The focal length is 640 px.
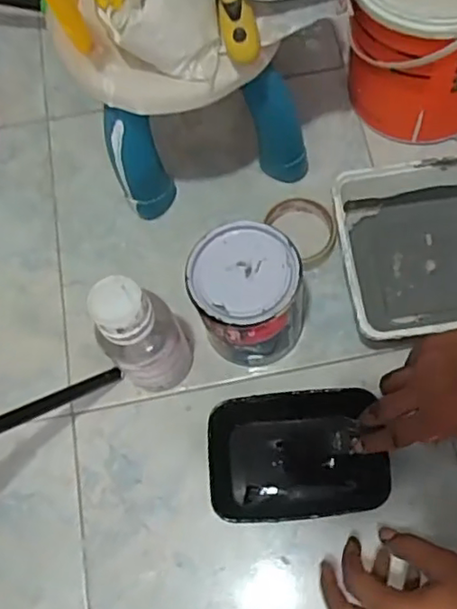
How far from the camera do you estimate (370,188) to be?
0.709 metres

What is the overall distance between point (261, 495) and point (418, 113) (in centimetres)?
46.6

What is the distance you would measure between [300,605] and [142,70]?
523mm

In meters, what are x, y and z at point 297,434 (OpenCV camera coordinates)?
(0.074, 0.138, 0.658)

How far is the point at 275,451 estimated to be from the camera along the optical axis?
65.4cm

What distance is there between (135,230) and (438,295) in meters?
0.365

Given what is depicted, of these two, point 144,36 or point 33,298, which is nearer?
point 144,36

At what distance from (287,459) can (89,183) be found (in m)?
0.416

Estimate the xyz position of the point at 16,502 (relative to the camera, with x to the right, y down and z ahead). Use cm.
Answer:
(-21.4, 20.3, 66.5)

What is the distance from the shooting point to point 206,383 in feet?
2.267

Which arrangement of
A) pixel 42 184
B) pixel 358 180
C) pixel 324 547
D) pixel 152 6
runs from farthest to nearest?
pixel 42 184, pixel 358 180, pixel 324 547, pixel 152 6

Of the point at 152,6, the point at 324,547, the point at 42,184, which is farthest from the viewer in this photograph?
the point at 42,184

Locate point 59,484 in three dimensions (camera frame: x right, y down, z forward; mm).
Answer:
(-174, 188, 673)

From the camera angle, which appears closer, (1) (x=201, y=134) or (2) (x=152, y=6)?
(2) (x=152, y=6)

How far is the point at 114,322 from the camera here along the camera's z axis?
1.793ft

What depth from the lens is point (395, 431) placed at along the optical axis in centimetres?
49.9

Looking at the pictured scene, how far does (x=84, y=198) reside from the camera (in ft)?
2.621

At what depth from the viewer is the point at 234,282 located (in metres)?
0.597

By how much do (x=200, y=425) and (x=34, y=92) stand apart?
1.627 ft

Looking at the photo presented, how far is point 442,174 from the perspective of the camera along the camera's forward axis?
2.282ft

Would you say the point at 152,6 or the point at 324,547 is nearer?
the point at 152,6

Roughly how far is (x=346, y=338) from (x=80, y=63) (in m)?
0.378

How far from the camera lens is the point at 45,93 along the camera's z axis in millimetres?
873
